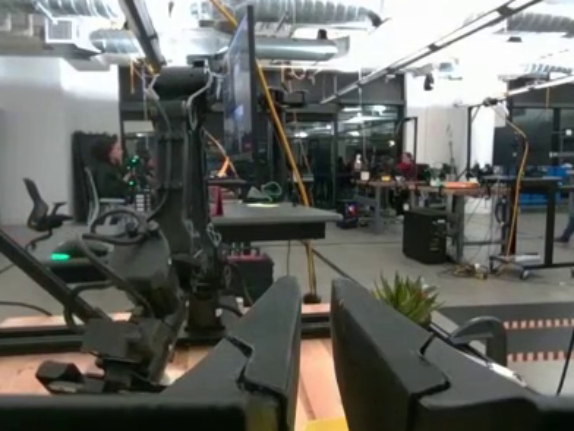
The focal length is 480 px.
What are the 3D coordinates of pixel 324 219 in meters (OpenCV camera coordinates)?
(0.103, 0.010, 1.328)

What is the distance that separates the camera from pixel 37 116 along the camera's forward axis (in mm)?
5325

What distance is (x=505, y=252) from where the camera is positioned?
4.645 meters

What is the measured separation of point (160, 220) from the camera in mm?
579

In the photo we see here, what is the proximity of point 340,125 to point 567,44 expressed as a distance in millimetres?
2758

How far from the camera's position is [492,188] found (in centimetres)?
475.5

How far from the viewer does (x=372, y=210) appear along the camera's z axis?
5.941 meters

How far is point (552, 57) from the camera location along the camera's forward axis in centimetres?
558.8

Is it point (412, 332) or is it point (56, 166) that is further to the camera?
point (56, 166)

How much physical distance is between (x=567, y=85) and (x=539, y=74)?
1.211 feet

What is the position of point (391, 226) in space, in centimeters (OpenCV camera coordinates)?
(129.5, 13.7, 592.4)

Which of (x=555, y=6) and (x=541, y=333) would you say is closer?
(x=541, y=333)

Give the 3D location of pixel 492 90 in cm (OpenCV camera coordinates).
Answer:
(248.4, -151.4, 575.5)

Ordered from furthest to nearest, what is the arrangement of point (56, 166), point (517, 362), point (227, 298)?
point (56, 166), point (517, 362), point (227, 298)

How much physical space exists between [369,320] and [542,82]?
648.5 centimetres

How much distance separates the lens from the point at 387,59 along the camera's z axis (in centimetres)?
560.9

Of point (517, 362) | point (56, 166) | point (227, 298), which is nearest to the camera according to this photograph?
point (227, 298)

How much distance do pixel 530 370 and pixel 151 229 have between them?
2617 mm

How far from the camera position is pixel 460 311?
3.397 meters

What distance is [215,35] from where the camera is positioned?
16.691 feet

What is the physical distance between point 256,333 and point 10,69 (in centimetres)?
630.2

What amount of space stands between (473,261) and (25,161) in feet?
16.385

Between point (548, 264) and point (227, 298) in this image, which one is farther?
point (548, 264)
